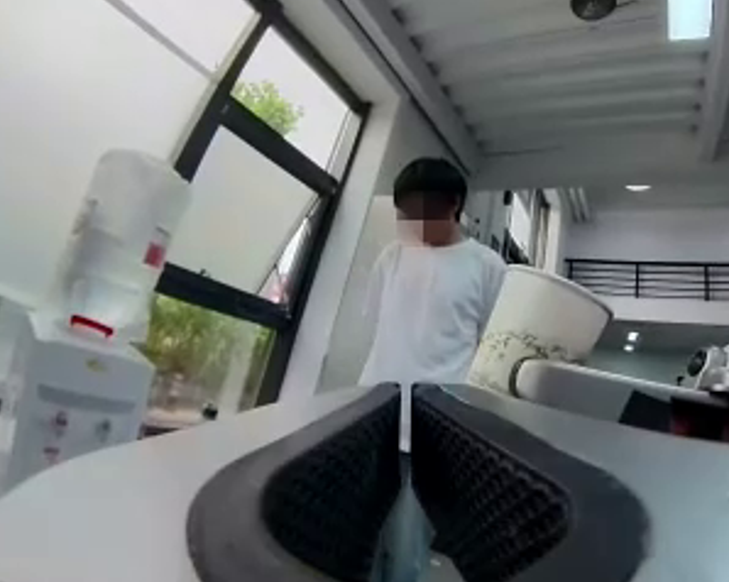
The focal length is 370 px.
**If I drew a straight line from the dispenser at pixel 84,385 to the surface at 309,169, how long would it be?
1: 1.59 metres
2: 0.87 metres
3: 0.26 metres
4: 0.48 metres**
1: 1.59 metres

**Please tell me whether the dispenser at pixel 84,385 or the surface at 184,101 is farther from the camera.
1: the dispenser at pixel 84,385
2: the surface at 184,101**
2: the surface at 184,101

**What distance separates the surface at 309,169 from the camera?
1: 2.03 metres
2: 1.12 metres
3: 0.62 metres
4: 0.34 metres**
1: 2.03 metres

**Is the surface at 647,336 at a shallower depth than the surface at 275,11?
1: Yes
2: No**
2: No

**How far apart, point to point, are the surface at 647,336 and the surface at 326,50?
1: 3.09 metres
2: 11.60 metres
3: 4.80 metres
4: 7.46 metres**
4: 7.46 metres

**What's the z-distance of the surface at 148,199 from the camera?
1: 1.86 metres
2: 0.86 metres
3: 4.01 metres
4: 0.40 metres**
2: 0.86 metres

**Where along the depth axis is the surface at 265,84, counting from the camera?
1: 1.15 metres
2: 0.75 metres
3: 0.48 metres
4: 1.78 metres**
4: 1.78 metres

